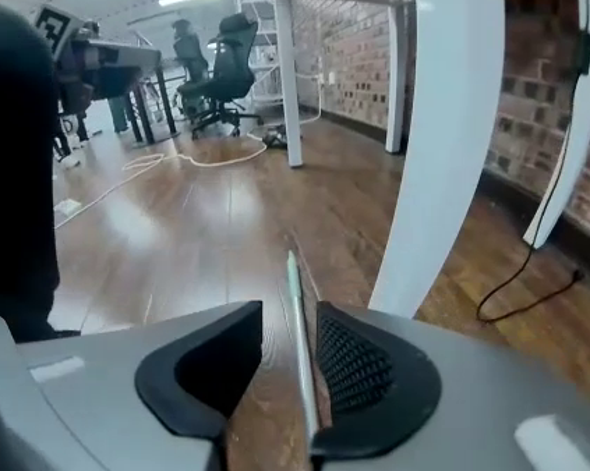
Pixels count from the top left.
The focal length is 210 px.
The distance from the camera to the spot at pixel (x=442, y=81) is 4.3 inches.
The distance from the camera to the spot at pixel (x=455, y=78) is 3.9 inches.
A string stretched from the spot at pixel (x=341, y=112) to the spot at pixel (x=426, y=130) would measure 60.3 inches.
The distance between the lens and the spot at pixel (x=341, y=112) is 55.1 inches.
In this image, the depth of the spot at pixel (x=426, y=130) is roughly 5.6 inches.
